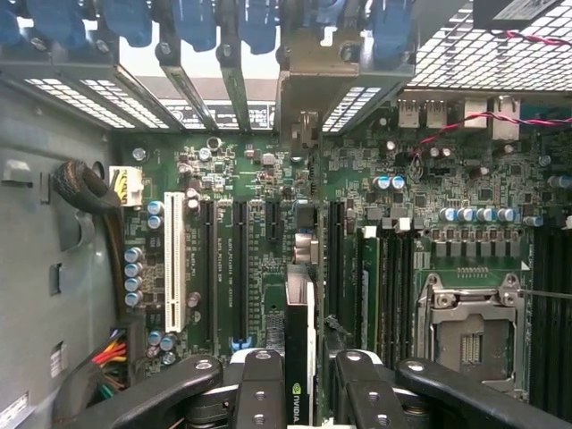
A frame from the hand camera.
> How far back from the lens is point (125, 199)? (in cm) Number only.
20.1
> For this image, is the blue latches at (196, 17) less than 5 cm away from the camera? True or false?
False.
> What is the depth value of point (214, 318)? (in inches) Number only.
8.9
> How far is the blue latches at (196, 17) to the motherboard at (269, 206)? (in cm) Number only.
12.8
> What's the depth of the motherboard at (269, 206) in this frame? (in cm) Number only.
21.9
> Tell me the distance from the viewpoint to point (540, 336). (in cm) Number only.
24.2
